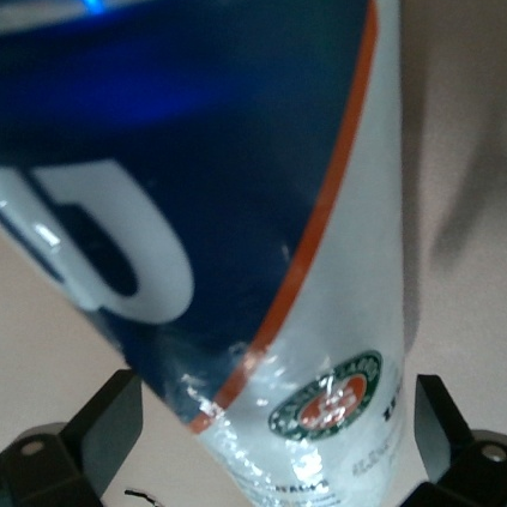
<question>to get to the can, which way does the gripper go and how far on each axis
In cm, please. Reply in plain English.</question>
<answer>1.1 centimeters to the left, 8.8 centimeters up and 8.6 centimeters back, gripper frame.</answer>
